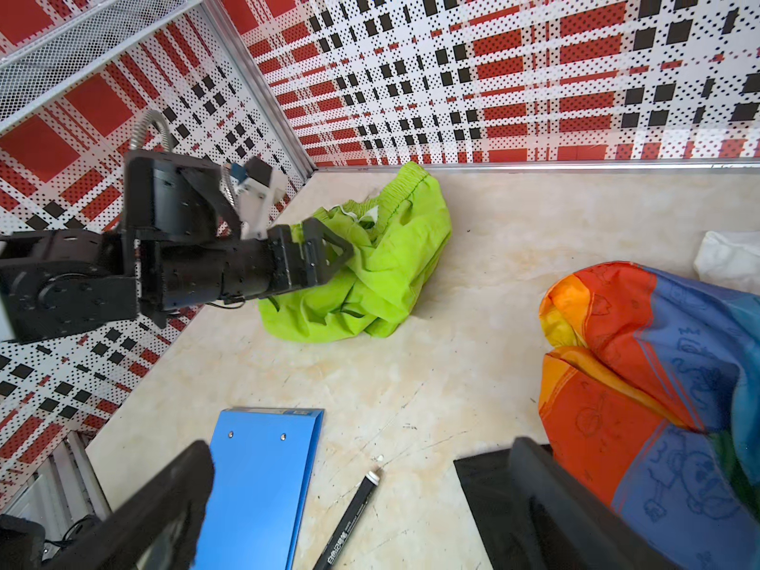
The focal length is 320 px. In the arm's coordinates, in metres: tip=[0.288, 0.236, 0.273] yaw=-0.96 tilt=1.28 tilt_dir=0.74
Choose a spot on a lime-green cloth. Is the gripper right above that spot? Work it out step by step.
Lime-green cloth: at (370, 295)
Spot straight below the gripper: (481, 562)
Error right in the picture ≈ -0.066 m
Error up in the picture ≈ 0.244 m
Picture right, in the arm's axes = (cos(yaw), sin(yaw)) = (cos(-0.96), sin(-0.96)) = (0.574, -0.819)
Picture up, in the arm's axes = (-sin(yaw), cos(yaw)) = (0.819, 0.574)
Move = error right × picture right + error up × picture up = -0.066 × (0.574, -0.819) + 0.244 × (0.819, 0.574) = (0.162, 0.194) m
Target = tip + move = (0.288, 0.236) + (0.162, 0.194) = (0.450, 0.430) m
Length of the move = √(0.162² + 0.194²) = 0.253 m
Lined up (within 0.02 m)? 0.253 ≥ 0.02, so no
